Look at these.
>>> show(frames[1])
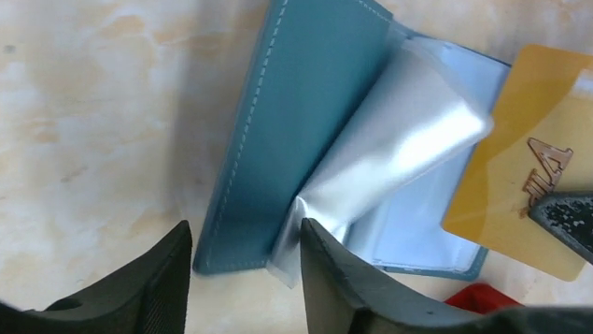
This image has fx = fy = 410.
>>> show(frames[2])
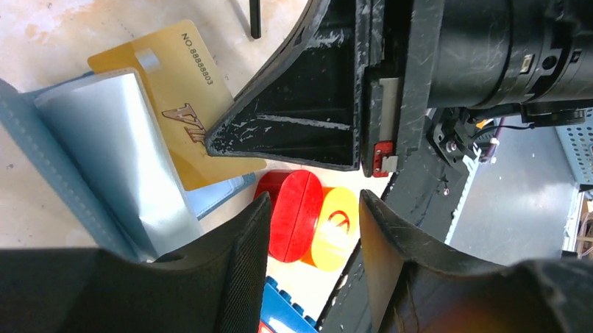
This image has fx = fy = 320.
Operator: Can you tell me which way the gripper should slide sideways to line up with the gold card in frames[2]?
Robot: left
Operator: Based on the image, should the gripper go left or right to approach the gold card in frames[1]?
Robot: right
